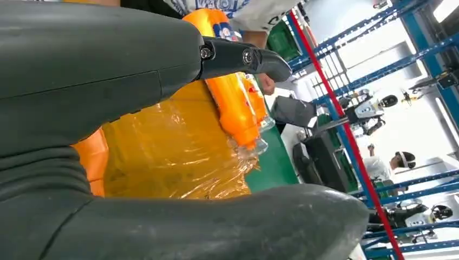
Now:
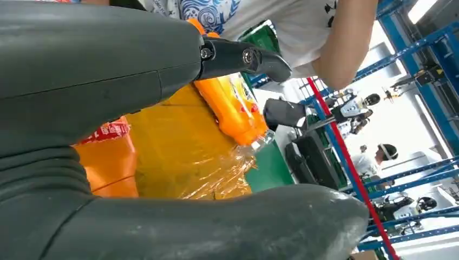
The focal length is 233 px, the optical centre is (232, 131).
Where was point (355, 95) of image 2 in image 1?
[371, 96]
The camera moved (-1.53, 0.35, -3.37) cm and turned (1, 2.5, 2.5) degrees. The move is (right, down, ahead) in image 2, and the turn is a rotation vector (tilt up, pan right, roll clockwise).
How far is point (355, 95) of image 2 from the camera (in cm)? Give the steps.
In image 1: (371, 96)
Lens distortion: small
With the camera's turn undone = (371, 96) rotated by (-1, -2.5, -2.5) degrees = (356, 95)
Disparity in x = 356 - 355 = 1 px, too small to triangulate
Estimated depth ~ 193.5 cm
